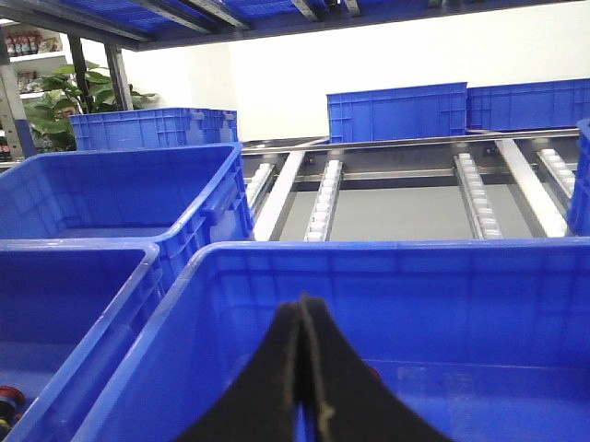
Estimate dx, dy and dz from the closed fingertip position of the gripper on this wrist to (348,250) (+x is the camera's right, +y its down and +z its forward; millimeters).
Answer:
(50, 8, 338)

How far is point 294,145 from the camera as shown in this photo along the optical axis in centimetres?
125.1

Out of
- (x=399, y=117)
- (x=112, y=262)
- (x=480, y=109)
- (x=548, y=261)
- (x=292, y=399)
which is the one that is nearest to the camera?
(x=292, y=399)

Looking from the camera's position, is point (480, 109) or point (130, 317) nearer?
point (130, 317)

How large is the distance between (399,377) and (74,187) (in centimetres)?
70.8

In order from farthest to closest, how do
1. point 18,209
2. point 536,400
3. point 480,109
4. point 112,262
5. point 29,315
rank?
point 480,109
point 18,209
point 29,315
point 112,262
point 536,400

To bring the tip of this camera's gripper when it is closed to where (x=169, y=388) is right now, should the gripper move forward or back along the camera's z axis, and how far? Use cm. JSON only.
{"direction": "forward", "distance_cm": 27.9}

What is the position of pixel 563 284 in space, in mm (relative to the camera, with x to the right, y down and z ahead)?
(251, 70, 430)

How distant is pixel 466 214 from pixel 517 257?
1.536ft

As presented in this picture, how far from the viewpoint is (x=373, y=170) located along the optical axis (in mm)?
1080

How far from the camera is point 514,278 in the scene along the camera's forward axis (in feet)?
1.430

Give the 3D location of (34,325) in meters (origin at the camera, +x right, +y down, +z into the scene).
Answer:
(-0.353, 0.153, 0.610)

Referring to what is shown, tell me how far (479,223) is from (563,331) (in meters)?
0.316

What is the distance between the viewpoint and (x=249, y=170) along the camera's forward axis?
113.4 cm

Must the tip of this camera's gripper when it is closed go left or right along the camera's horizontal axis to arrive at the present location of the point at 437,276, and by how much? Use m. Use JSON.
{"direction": "right", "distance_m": 0.137}

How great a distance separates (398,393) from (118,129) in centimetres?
142.0

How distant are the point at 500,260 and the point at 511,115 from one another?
1277 mm

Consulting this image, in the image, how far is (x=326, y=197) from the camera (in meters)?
0.917

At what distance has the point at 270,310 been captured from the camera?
514mm

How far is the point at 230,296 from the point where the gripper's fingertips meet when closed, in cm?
40.7

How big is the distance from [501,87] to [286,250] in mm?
1330

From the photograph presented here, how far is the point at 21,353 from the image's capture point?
0.587 metres

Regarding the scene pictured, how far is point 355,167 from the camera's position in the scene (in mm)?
1086

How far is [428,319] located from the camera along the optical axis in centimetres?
47.8

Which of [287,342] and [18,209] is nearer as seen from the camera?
[287,342]

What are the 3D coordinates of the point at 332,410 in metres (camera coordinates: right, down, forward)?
(0.005, 0.030, 0.069)

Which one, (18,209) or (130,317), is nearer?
(130,317)
